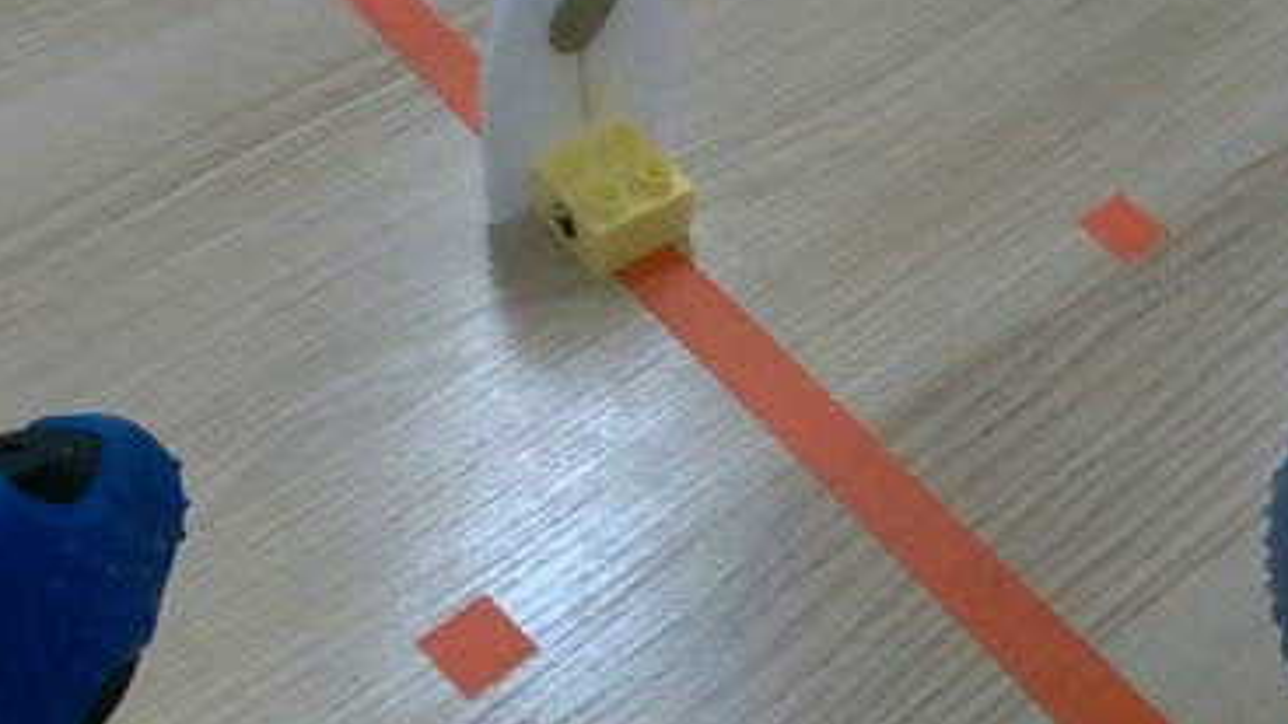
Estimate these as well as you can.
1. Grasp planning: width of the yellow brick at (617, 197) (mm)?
roughly 37 millimetres
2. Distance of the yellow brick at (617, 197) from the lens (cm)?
roughly 37 centimetres
